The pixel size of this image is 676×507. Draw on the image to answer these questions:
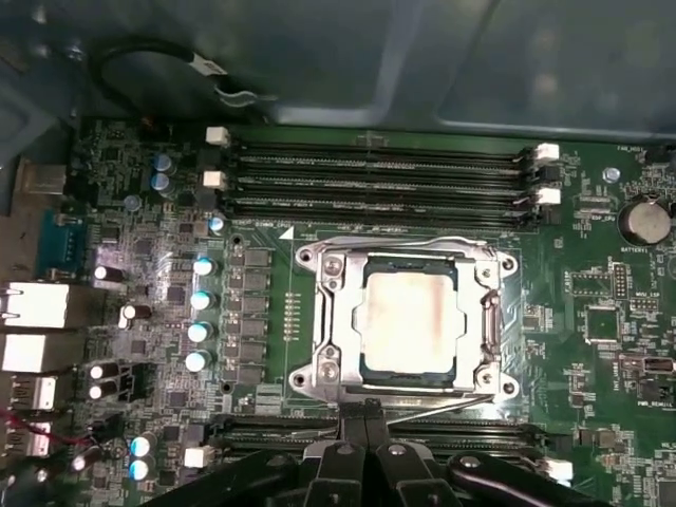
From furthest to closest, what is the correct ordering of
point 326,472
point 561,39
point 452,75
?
point 452,75
point 561,39
point 326,472

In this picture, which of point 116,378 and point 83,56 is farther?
point 116,378

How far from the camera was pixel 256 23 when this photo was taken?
13.6cm

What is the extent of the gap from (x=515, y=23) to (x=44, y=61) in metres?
0.15

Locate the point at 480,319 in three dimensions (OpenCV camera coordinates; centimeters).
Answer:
(6.4, 2.7, 18.5)

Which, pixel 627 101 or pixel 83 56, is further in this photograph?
pixel 627 101

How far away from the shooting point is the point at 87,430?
0.17 m

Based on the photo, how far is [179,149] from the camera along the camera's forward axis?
0.20 meters

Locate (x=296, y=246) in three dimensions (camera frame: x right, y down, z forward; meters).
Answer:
(-0.018, -0.005, 0.193)

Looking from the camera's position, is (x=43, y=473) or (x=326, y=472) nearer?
(x=326, y=472)

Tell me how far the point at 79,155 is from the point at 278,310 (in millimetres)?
116

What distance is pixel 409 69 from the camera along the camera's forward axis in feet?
0.51

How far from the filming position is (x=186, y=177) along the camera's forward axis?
0.643ft

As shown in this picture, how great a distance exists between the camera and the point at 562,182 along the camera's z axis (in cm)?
20.1

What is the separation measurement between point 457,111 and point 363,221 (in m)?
0.06

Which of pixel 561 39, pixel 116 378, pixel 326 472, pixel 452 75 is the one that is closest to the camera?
pixel 326 472

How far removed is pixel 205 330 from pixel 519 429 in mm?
144

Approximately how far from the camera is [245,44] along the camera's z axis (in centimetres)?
14.8

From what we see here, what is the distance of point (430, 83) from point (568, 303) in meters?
0.12

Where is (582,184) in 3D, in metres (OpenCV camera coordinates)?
(0.120, -0.036, 0.201)

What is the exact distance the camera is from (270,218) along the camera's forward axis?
191 mm

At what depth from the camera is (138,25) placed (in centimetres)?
13.7

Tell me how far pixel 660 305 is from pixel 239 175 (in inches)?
8.11
